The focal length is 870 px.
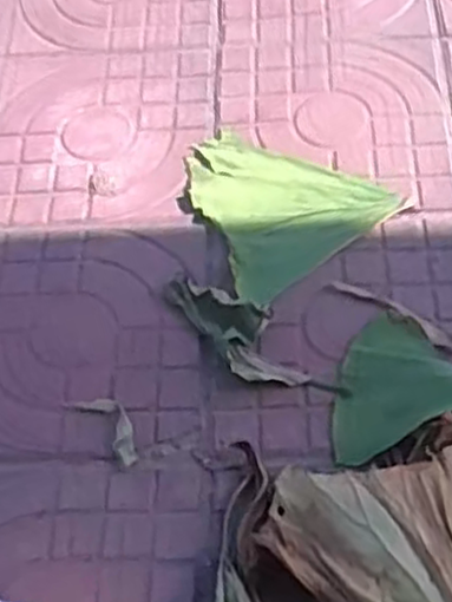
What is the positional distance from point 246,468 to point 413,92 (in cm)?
58.5

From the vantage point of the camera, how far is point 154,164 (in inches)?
44.69

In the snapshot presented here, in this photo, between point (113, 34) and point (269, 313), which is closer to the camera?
point (269, 313)

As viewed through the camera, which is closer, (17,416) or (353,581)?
(353,581)

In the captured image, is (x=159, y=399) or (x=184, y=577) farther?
(x=159, y=399)

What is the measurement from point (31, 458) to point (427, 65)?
74.7 centimetres

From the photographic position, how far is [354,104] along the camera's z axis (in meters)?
1.162

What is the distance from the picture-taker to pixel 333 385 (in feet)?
3.028

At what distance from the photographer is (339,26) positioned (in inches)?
49.53

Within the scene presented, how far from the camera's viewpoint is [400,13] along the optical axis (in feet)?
4.184

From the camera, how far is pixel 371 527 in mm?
737

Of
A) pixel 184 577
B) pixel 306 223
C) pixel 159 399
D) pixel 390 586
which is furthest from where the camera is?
pixel 306 223

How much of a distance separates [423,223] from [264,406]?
1.020ft

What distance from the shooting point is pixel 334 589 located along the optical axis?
0.726 meters

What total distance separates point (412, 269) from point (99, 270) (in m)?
0.369

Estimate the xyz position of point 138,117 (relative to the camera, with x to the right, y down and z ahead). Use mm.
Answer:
(-119, -249, 1188)

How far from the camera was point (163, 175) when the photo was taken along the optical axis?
1121mm

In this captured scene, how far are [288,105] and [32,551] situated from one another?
2.158ft

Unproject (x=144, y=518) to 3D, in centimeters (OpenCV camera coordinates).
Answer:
(-8.2, 21.9, 86.7)

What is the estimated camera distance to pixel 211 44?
49.70 inches

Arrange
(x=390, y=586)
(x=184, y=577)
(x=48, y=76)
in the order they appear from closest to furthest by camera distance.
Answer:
(x=390, y=586), (x=184, y=577), (x=48, y=76)

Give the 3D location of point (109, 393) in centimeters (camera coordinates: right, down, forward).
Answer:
(-12.8, 10.2, 94.9)

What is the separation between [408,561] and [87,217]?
592 mm
